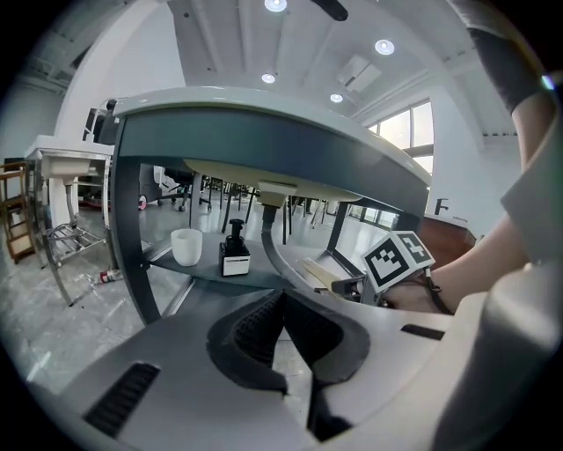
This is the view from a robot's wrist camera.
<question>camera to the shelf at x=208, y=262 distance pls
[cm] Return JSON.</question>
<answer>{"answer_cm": 33.5}</answer>
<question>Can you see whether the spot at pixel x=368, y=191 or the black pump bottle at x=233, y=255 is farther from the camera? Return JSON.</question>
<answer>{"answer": "black pump bottle at x=233, y=255"}</answer>
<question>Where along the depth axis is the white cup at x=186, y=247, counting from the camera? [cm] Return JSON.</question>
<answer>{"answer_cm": 27.7}</answer>
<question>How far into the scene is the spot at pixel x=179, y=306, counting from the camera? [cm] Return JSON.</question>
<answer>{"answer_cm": 38.6}</answer>
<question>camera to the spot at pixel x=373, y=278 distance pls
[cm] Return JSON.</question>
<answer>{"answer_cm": 16.3}</answer>
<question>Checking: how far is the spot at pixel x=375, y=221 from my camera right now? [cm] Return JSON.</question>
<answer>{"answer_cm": 419.3}</answer>
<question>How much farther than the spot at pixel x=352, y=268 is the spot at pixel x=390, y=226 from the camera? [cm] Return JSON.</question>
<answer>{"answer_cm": 309.2}</answer>
